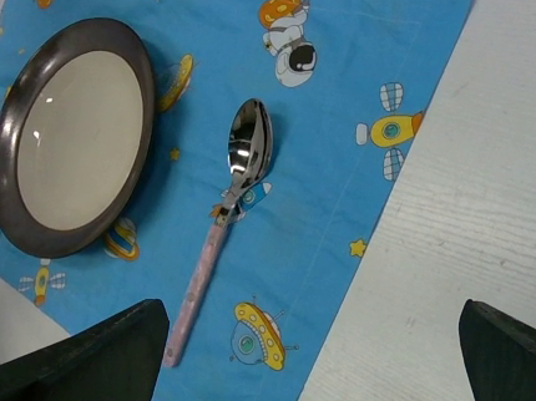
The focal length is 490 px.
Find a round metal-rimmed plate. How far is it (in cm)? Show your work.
Pixel: (60, 237)
Opposite edges: (33, 255), (111, 20)
Apparent size = sqrt((111 - 33)^2 + (255 - 20)^2) = 248 px
True size: about 22.0 cm
Distance = focal length * true size / apparent size = 490 * 22.0 / 248 = 43.5 cm
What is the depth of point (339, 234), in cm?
32.8
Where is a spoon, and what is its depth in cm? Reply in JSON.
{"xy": [252, 130], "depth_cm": 34.7}
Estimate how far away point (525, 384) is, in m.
0.100
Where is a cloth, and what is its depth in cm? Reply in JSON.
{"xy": [343, 55], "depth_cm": 34.8}
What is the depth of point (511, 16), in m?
0.298
